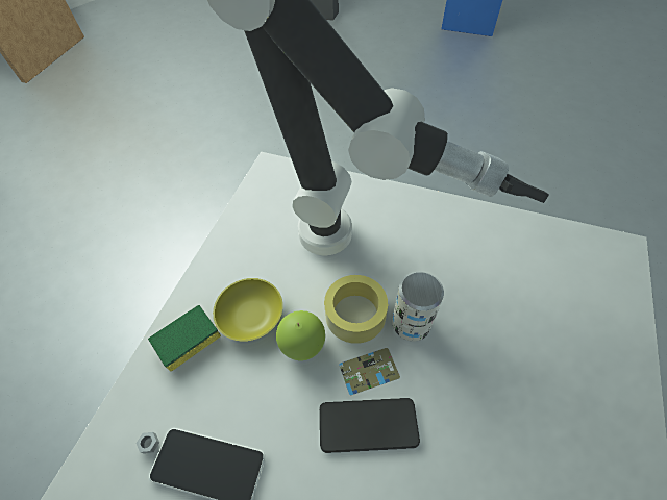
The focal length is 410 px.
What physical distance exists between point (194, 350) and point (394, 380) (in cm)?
32.8

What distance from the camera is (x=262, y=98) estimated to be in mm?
2284

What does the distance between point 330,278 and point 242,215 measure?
0.793ft

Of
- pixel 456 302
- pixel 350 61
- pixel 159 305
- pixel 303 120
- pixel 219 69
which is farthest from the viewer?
pixel 219 69

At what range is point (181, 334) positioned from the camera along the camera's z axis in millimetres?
682

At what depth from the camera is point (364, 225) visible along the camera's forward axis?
32.92 inches

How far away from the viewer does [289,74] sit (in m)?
0.53

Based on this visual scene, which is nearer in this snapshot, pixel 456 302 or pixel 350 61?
pixel 350 61

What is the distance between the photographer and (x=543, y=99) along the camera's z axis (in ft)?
7.25

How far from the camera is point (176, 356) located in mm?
661

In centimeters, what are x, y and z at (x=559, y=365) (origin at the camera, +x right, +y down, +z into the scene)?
(36.1, 18.4, 66.4)

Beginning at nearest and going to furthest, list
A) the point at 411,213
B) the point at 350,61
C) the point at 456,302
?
1. the point at 350,61
2. the point at 456,302
3. the point at 411,213

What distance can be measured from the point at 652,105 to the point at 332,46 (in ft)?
7.93

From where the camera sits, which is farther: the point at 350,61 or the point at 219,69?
the point at 219,69

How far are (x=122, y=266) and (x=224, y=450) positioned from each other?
4.275ft

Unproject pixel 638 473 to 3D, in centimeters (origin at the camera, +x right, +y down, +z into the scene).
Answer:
(42.3, 31.0, 57.5)

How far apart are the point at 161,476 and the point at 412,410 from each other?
1.216 ft

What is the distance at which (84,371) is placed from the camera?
4.702 feet

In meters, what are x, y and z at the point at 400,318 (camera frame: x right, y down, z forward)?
(0.105, 0.107, 0.648)

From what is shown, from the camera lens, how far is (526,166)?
1.93 meters

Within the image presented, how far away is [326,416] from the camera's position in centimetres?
62.2

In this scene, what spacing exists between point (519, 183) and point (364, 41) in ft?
7.83
